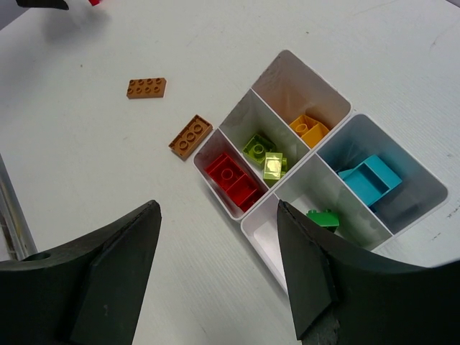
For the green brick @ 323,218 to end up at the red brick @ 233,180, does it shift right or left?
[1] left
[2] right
1
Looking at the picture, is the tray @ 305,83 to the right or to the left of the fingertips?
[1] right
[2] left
1
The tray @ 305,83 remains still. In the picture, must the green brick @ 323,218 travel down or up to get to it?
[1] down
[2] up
2
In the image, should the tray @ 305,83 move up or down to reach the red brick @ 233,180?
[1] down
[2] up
1
